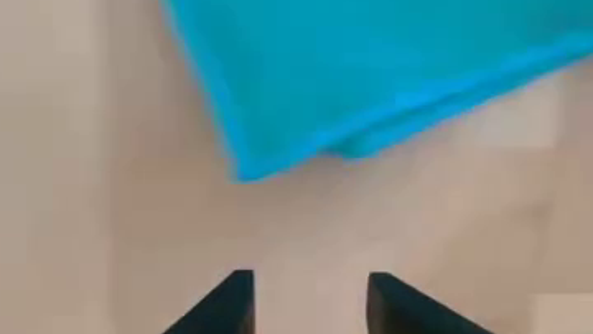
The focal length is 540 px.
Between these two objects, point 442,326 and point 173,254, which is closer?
point 442,326

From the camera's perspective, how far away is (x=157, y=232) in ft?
0.55

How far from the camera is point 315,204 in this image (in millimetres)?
170

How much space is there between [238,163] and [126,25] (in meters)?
0.05

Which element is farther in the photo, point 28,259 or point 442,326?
point 28,259

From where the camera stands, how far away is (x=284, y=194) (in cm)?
16.9

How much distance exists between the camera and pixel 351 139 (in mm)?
168

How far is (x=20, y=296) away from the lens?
0.538 ft

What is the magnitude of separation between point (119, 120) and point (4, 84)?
0.04m

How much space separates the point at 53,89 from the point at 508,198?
14.5cm

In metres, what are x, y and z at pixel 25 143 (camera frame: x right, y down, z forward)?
(-0.082, -0.007, 0.159)

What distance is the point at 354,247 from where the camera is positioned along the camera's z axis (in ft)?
0.57

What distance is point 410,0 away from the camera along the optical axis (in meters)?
0.17

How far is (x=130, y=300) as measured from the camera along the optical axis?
167mm

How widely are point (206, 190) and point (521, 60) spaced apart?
10.4 centimetres

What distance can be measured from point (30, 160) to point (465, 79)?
0.14 m

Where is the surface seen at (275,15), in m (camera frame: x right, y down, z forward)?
(-0.006, -0.044, 0.162)

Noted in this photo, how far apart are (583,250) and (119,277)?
152 millimetres

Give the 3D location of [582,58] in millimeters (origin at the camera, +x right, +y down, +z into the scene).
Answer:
(87, -33, 173)

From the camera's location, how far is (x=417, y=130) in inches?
6.70
